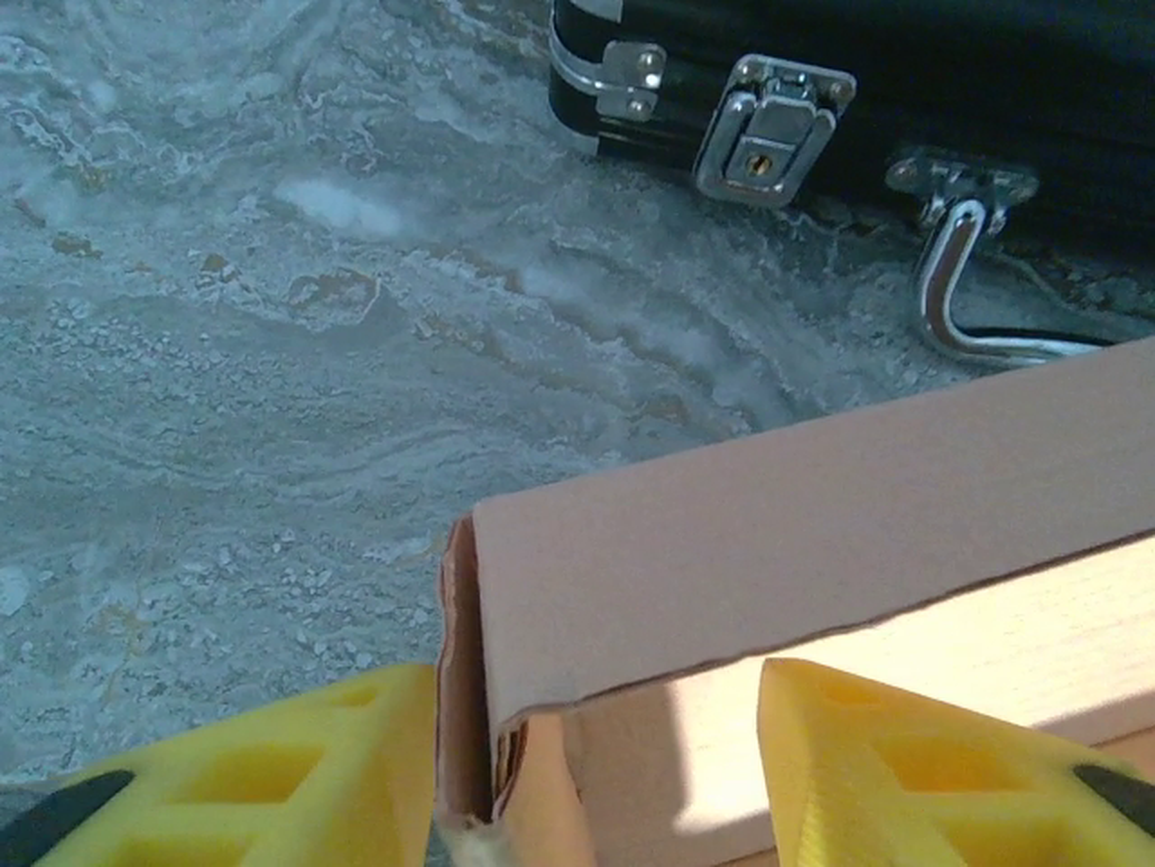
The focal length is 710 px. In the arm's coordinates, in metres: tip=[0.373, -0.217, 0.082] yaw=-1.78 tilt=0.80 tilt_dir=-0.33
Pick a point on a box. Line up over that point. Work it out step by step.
Box: at (591, 687)
Going straight down, the gripper lands at: (596, 701)
Error right in the picture ≈ -0.005 m
Error up in the picture ≈ 0.002 m
Picture right, in the arm's axes = (cos(yaw), sin(yaw)) = (cos(-1.78), sin(-1.78)) = (-0.208, -0.978)
Picture up, in the arm's axes = (-sin(yaw), cos(yaw)) = (0.978, -0.208)
Move = error right × picture right + error up × picture up = -0.005 × (-0.208, -0.978) + 0.002 × (0.978, -0.208) = (0.003, 0.004) m
Goal = tip + move = (0.373, -0.217) + (0.003, 0.004) = (0.376, -0.213) m
Length of the move = √(0.003² + 0.004²) = 0.005 m
Lined up already (within 0.02 m)? 0.005 < 0.02, so yes
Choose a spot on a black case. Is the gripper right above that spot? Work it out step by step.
Black case: at (1007, 107)
Going straight down, the gripper lands at: (596, 701)
Error right in the picture ≈ 0.090 m
Error up in the picture ≈ 0.118 m
Picture right, in the arm's axes = (cos(yaw), sin(yaw)) = (cos(-1.78), sin(-1.78)) = (-0.208, -0.978)
Picture up, in the arm's axes = (-sin(yaw), cos(yaw)) = (0.978, -0.208)
Move = error right × picture right + error up × picture up = 0.090 × (-0.208, -0.978) + 0.118 × (0.978, -0.208) = (0.097, -0.113) m
Goal = tip + move = (0.373, -0.217) + (0.097, -0.113) = (0.470, -0.330) m
Length of the move = √(0.097² + (-0.113)²) = 0.149 m
Lined up (within 0.02 m)? 0.149 ≥ 0.02, so no
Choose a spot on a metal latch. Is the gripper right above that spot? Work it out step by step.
Metal latch: at (780, 109)
Going straight down, the gripper lands at: (596, 701)
Error right in the picture ≈ 0.042 m
Error up in the picture ≈ 0.117 m
Picture right, in the arm's axes = (cos(yaw), sin(yaw)) = (cos(-1.78), sin(-1.78)) = (-0.208, -0.978)
Picture up, in the arm's axes = (-sin(yaw), cos(yaw)) = (0.978, -0.208)
Move = error right × picture right + error up × picture up = 0.042 × (-0.208, -0.978) + 0.117 × (0.978, -0.208) = (0.106, -0.065) m
Goal = tip + move = (0.373, -0.217) + (0.106, -0.065) = (0.479, -0.282) m
Length of the move = √(0.106² + (-0.065)²) = 0.124 m
Lined up (within 0.02 m)? 0.124 ≥ 0.02, so no
